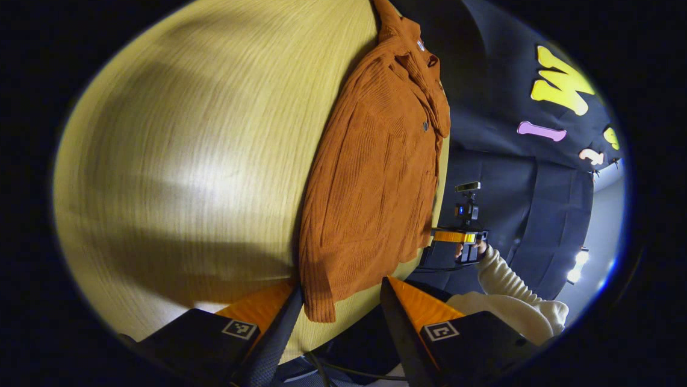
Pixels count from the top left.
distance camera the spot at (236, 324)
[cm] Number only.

5.9

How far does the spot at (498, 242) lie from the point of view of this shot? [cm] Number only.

99.6

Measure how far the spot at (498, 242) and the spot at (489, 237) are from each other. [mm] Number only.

99

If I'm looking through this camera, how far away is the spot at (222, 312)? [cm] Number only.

6.9

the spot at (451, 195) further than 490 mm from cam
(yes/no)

Yes.

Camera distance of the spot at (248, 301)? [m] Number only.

0.090

